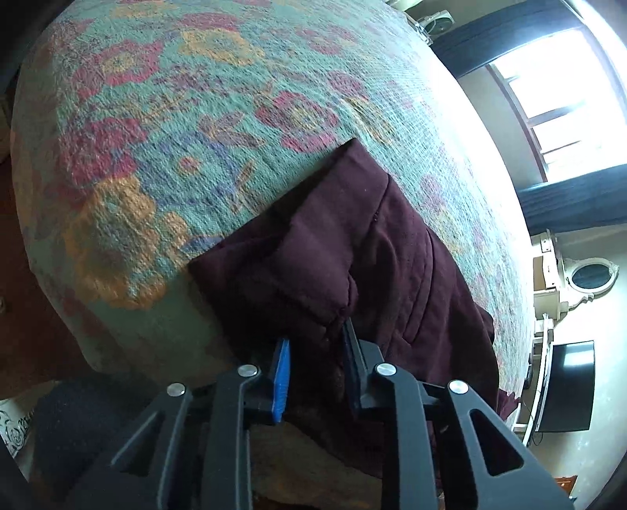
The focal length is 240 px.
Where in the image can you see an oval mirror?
(588, 275)

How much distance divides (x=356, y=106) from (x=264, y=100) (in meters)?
0.110

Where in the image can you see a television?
[564, 386]

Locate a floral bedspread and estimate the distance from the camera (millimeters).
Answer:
(156,137), 95 millimeters

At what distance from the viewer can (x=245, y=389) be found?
0.067 meters

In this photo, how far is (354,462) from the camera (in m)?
0.124

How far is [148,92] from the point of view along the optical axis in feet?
0.293

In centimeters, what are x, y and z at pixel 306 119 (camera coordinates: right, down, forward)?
(-0.8, -11.2, 16.0)

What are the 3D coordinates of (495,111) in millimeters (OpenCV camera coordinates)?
(1945, -1659, 1641)

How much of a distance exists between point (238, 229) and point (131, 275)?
0.060 meters

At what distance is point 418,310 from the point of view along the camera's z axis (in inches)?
6.00

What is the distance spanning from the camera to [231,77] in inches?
5.01

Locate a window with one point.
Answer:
[568, 98]

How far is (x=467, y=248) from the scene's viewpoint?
28.7 centimetres

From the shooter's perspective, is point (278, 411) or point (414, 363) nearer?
point (278, 411)

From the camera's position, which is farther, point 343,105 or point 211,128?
point 343,105

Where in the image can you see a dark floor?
(23, 275)

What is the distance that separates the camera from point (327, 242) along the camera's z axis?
0.118 m

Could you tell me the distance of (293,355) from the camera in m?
0.107

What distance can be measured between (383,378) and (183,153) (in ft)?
0.456

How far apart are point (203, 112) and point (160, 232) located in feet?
0.264
